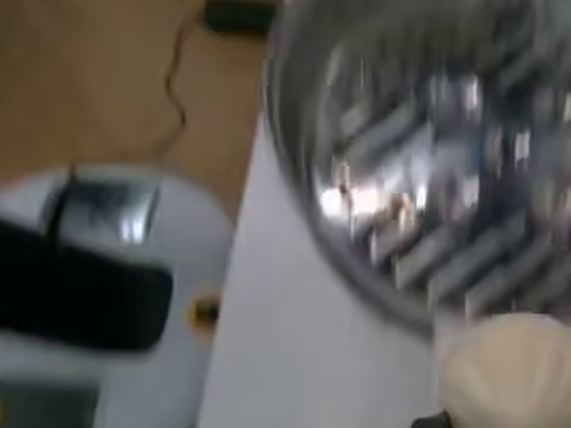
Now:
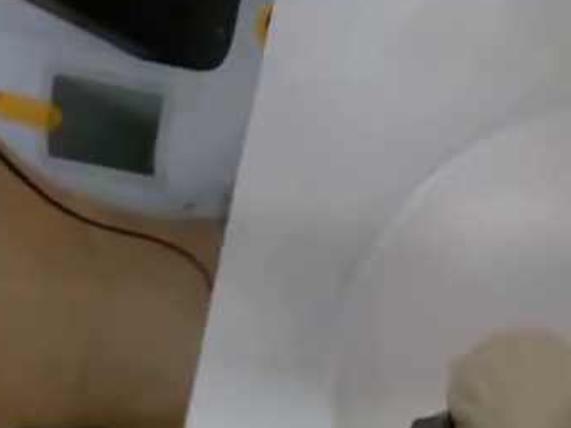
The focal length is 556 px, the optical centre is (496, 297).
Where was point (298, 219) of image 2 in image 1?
out of view
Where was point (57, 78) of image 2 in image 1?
[1, 383]
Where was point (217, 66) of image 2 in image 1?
[148, 351]
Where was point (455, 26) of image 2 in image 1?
[318, 412]
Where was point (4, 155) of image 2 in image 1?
out of view
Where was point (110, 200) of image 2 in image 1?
out of view
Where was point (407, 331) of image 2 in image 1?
out of view
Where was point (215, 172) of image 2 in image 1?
out of view
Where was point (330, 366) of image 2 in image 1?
out of view
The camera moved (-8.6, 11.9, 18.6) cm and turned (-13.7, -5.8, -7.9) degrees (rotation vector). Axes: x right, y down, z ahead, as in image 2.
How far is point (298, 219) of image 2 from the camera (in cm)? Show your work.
Same point in image 1: out of view, so can't triangulate
Estimated depth ≈ 30.6 cm
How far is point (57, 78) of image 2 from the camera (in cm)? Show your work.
Same point in image 1: (1, 383)
Lens distortion: too large to triangulate
Estimated depth ≈ 77.3 cm
